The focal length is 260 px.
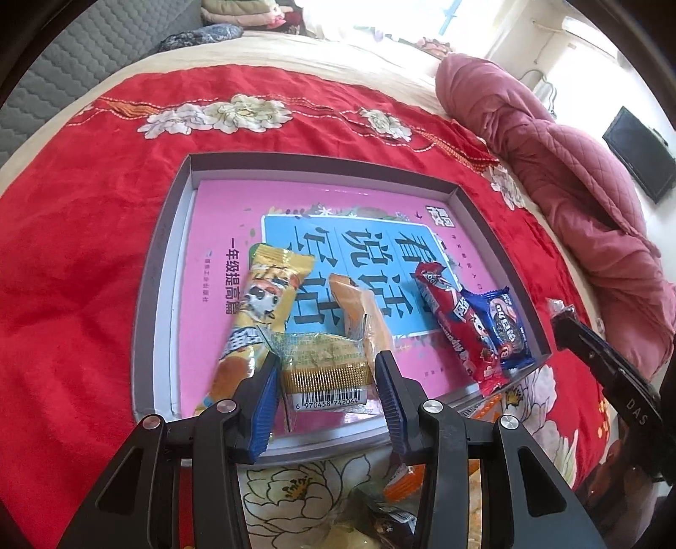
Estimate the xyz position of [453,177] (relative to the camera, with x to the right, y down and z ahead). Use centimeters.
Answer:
(18.2, -17.0, 33.7)

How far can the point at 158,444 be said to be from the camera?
53 millimetres

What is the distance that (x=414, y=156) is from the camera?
327mm

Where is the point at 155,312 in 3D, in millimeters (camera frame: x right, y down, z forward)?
(-100, 13, 123)

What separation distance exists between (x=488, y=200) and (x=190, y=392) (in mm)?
438

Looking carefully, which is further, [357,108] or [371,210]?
[357,108]

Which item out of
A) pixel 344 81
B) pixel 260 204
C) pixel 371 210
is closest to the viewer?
pixel 260 204

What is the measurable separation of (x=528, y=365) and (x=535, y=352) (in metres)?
0.032

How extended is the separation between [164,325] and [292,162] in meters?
0.176

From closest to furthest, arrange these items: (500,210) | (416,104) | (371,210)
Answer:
(371,210)
(500,210)
(416,104)

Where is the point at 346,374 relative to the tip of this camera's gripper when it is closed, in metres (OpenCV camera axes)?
(0.006, 0.000, -0.028)

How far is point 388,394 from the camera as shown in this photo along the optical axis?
9.0 cm

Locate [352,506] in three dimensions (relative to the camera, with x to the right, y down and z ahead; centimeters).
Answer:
(1.1, 12.1, 10.9)

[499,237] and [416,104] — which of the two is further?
[416,104]

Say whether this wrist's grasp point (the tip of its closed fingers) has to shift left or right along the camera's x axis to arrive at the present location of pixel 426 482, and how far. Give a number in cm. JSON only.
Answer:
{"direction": "right", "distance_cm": 2.5}

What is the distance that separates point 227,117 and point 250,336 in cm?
29.8

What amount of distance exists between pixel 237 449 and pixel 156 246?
0.129 metres

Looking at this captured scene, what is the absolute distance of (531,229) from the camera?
38.8 centimetres

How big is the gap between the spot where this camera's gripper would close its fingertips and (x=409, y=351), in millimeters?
67

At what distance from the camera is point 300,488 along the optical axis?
10.8 cm

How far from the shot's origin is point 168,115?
243 millimetres

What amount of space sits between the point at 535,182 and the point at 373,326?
2.302 ft

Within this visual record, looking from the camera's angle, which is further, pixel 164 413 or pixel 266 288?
pixel 266 288

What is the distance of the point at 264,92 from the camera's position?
32.7 centimetres

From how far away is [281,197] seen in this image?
217 mm

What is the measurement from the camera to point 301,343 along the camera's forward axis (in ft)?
0.368

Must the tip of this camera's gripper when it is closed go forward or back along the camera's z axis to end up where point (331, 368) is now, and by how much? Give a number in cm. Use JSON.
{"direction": "back", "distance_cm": 2.8}
